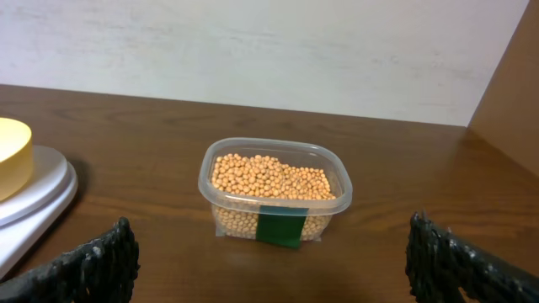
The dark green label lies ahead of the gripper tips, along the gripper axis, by 145 millimetres.
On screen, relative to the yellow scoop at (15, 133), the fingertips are lower.
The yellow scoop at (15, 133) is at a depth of 279 millimetres.
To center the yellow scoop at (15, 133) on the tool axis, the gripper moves 260 millimetres to the left and 29 millimetres down.
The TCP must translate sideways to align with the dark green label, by 12 millimetres to the right.
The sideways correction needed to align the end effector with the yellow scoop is 260 millimetres to the left.
